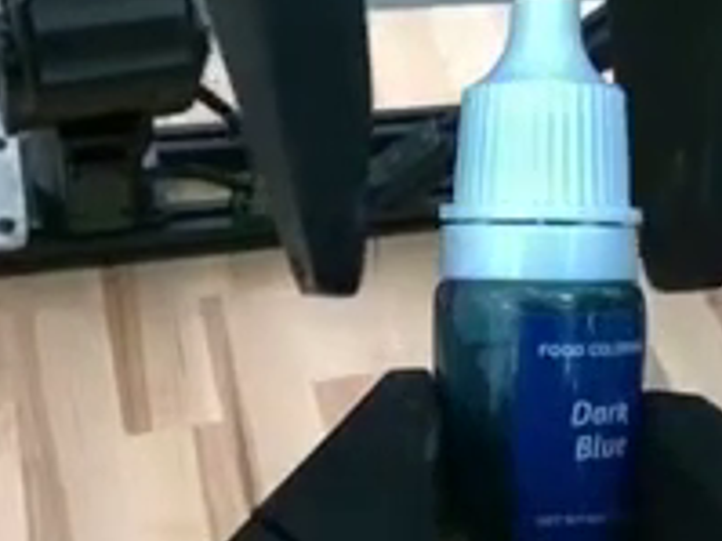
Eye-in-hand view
the spot at (161, 12) camera depth = 48.0 centimetres
the spot at (462, 176) camera depth = 10.3 centimetres
the spot at (458, 357) camera depth = 9.9 centimetres
the spot at (321, 34) camera depth = 9.4 centimetres
the spot at (201, 56) camera depth = 50.2 centimetres
the spot at (19, 30) camera depth = 46.7 centimetres
d(the spot at (161, 12), the spot at (19, 30)) = 5.5 centimetres
